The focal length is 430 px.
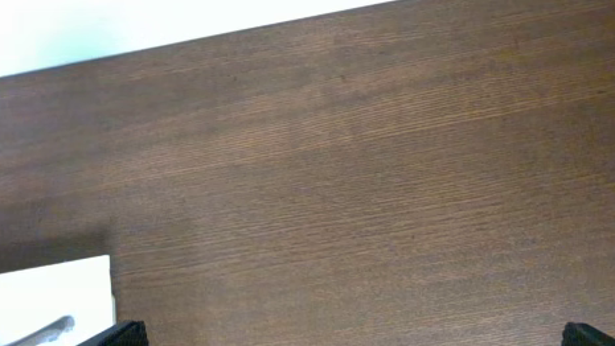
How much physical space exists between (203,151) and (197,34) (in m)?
0.13

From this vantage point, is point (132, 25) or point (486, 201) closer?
point (486, 201)

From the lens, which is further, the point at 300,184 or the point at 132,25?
the point at 132,25

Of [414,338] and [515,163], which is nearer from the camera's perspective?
[414,338]

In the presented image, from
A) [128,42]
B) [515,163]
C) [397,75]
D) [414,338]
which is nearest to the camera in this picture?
[414,338]

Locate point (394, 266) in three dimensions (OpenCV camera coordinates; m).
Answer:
(0.077, 0.082, 0.370)

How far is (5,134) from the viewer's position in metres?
0.48

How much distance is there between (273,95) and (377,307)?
228 mm

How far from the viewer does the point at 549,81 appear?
1.289 feet

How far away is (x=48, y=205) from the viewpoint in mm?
448

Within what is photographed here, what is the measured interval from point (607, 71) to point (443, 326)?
11.33 inches

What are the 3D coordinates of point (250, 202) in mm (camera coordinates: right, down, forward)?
(-52, 28, 411)

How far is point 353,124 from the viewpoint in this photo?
415 millimetres

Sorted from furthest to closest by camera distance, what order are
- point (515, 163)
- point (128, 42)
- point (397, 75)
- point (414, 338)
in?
1. point (128, 42)
2. point (397, 75)
3. point (515, 163)
4. point (414, 338)

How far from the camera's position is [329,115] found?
1.385 feet

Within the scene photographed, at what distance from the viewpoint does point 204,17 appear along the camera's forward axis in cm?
44.6

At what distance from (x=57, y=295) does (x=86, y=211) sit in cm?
8.0

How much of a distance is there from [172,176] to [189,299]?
120 mm

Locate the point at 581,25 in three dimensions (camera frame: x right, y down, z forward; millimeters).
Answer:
(272, -147, 403)

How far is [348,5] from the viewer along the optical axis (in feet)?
1.48

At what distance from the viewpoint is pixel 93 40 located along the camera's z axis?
0.46 m

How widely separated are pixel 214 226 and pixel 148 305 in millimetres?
92

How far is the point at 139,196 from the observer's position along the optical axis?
43.4cm
